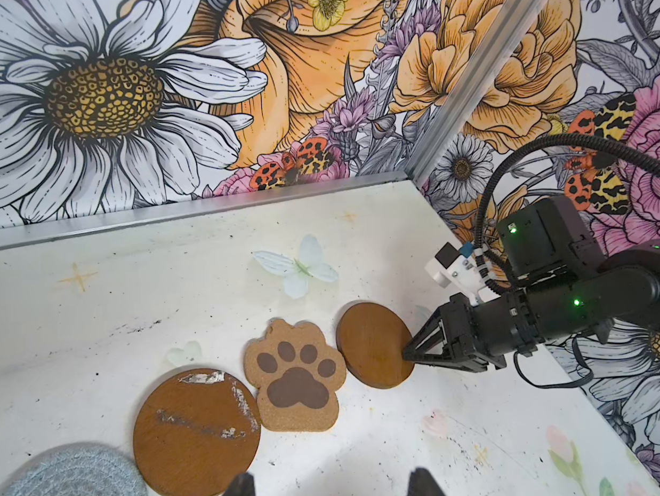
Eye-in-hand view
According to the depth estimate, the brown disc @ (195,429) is 32.8 cm from the camera.
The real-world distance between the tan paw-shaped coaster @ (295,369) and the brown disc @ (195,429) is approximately 11.7 cm.
